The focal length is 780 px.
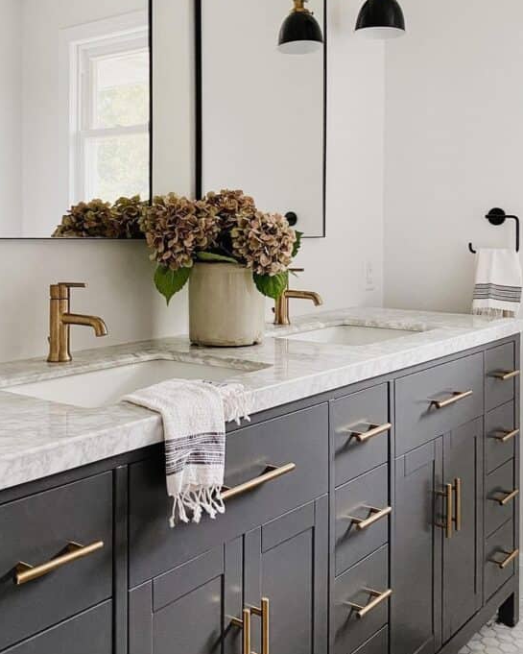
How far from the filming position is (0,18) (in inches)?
61.4

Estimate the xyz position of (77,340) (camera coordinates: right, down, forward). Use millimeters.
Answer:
(-424, 31, 1792)

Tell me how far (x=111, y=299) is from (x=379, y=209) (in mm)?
1361

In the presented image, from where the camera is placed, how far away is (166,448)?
1.15 meters

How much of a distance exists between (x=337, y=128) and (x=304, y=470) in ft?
4.90

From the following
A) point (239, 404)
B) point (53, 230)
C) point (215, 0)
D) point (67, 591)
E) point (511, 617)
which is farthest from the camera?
point (511, 617)

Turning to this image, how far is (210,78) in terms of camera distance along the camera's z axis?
2.11m

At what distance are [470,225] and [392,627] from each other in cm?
145

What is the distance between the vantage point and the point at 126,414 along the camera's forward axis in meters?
1.16

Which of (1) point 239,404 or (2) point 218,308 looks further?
(2) point 218,308

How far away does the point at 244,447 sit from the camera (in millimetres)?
1340

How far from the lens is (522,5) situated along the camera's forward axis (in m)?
2.57

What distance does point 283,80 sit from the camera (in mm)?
2370

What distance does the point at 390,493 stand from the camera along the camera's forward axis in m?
1.82

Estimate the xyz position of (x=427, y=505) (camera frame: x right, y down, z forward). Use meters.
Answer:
(0.42, 0.45, 1.99)

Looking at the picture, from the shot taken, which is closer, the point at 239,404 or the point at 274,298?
the point at 239,404

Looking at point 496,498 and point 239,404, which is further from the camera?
point 496,498

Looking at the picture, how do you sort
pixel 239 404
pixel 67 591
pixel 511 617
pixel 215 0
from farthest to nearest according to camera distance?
pixel 511 617, pixel 215 0, pixel 239 404, pixel 67 591

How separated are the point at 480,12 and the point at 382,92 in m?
0.43

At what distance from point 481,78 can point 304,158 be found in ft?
2.35

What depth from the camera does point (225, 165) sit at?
217 centimetres

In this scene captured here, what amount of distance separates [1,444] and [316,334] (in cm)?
145

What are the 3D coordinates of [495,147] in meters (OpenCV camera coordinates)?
(0.80, -0.61, 2.66)
